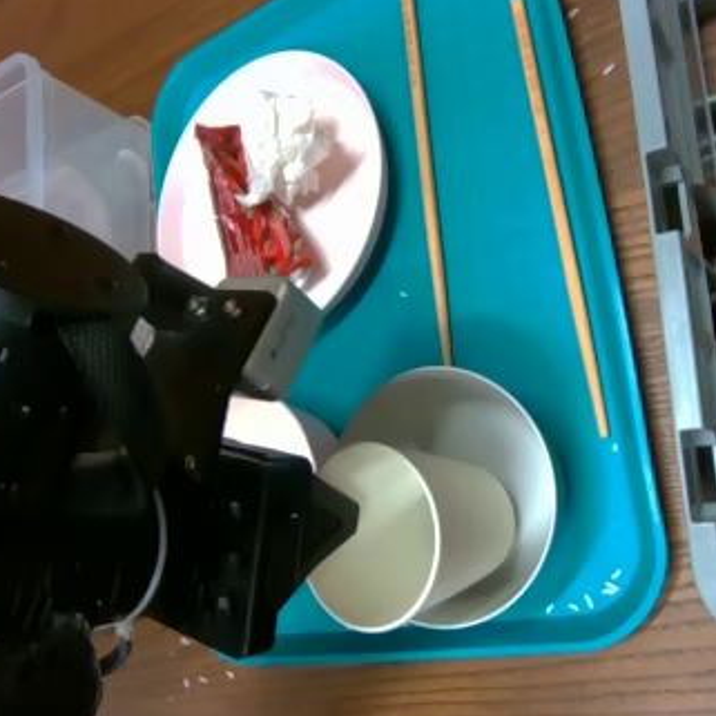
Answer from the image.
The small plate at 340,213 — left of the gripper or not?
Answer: Yes
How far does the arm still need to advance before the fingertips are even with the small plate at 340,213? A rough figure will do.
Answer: 36 centimetres
